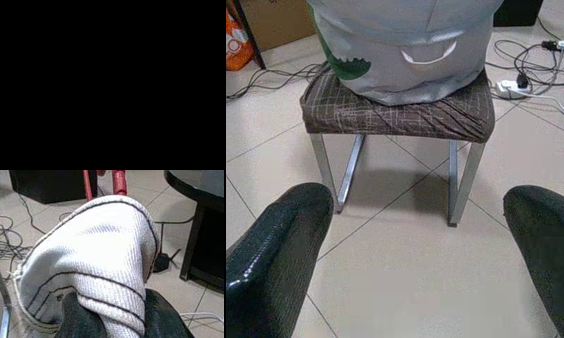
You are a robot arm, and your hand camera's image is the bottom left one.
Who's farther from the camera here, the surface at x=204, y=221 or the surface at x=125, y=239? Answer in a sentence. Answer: The more distant is the surface at x=204, y=221.
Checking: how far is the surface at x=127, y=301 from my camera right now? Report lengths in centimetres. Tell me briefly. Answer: 6.8cm, roughly.
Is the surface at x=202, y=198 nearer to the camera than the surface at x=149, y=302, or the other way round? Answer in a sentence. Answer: The surface at x=149, y=302 is closer to the camera.
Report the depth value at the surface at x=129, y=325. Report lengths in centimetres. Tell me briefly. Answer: 6.7cm from the camera.
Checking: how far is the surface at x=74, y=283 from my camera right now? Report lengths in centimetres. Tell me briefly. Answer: 7.8cm from the camera.
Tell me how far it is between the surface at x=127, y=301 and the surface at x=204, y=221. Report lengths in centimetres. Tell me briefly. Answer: Just about 112.8cm.
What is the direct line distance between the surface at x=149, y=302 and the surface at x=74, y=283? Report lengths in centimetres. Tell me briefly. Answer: Estimated: 2.2cm.
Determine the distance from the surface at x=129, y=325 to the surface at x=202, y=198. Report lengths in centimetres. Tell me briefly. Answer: Around 100.8cm, point to point.
